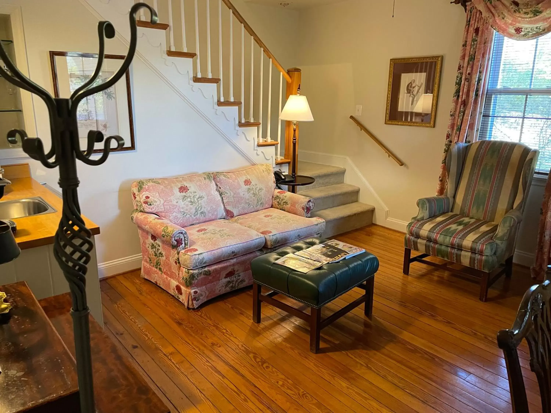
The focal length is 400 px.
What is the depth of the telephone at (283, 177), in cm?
416.0
